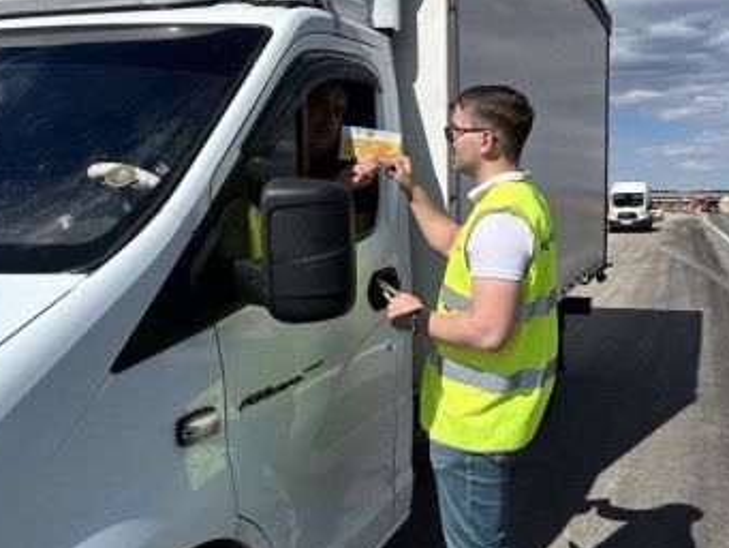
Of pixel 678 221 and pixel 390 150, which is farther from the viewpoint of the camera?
pixel 678 221

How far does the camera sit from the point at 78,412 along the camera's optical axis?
1.85 m

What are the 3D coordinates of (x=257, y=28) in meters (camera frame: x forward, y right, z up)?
(2.64, -0.31, 0.72)

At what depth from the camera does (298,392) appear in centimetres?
265

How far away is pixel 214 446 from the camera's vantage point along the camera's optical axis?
2259mm

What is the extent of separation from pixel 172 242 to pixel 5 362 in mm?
484

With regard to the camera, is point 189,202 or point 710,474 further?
point 710,474

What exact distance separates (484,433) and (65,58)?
1.62 m

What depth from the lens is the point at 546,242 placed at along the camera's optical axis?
8.88 ft

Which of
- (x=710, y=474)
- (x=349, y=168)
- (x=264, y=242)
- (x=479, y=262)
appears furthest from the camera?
(x=710, y=474)

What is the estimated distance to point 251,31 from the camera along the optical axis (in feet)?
8.64

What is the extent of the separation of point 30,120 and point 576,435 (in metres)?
4.98

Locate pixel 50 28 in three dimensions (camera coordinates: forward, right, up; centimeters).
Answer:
(277, -93, 74)

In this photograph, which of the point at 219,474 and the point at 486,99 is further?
the point at 486,99

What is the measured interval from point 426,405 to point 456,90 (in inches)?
59.3

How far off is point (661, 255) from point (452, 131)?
2390cm

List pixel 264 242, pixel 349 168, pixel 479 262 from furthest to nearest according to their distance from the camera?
pixel 349 168 > pixel 479 262 > pixel 264 242

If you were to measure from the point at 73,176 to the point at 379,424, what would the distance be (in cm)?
143

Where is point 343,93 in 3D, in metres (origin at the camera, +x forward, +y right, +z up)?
(3.06, -0.07, 0.62)

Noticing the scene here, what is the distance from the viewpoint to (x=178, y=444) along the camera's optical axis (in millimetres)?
2117

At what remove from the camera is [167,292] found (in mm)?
2084

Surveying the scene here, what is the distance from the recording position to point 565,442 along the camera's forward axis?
638 cm

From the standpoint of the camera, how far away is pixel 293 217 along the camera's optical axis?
2059mm
